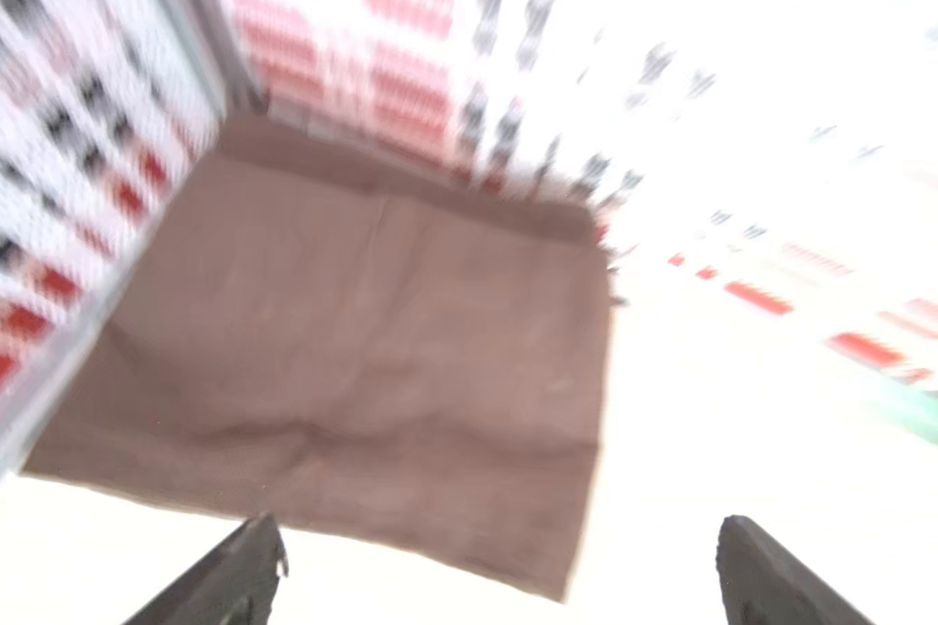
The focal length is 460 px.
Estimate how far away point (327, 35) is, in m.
0.36
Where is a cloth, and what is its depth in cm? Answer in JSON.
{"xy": [343, 369], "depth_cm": 32.1}
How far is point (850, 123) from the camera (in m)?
0.28
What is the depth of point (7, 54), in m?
0.27
